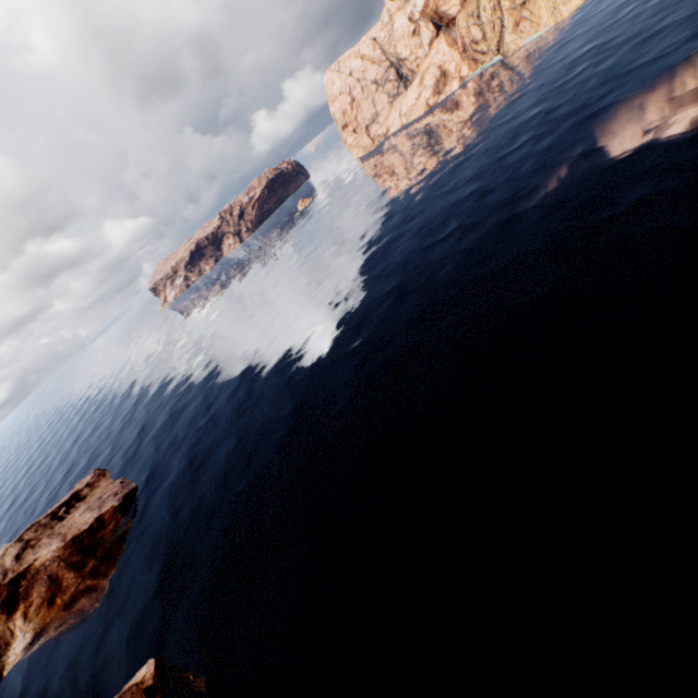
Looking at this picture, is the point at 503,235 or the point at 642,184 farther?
the point at 503,235

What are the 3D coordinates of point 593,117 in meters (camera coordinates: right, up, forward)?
(30.91, 29.26, 44.06)

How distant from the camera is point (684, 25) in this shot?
151 ft

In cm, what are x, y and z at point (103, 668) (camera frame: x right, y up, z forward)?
(-2135, -2769, 3030)

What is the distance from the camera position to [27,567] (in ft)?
137

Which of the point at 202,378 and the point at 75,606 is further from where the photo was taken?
the point at 202,378

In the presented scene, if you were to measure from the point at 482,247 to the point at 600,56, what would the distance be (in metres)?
47.0

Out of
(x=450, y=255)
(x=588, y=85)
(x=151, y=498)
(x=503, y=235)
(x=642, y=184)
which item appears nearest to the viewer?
(x=642, y=184)

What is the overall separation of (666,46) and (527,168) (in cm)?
2377

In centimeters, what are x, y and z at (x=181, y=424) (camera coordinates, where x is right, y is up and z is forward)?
(-2733, -1237, 5697)

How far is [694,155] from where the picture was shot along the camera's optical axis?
29359mm

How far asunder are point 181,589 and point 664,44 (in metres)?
84.7

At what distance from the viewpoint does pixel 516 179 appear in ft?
148

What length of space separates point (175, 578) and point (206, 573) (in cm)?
462

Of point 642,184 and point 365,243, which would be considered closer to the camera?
point 642,184

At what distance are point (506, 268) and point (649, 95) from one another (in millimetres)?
28761

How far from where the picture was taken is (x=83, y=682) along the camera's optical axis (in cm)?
3056

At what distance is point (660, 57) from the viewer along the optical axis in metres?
44.2

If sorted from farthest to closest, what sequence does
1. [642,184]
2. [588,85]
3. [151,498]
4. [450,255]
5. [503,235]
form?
[588,85] > [151,498] > [450,255] > [503,235] > [642,184]

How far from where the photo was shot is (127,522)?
149 ft

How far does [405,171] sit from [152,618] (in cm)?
8534

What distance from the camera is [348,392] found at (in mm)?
35938

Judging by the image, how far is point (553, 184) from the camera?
128 feet
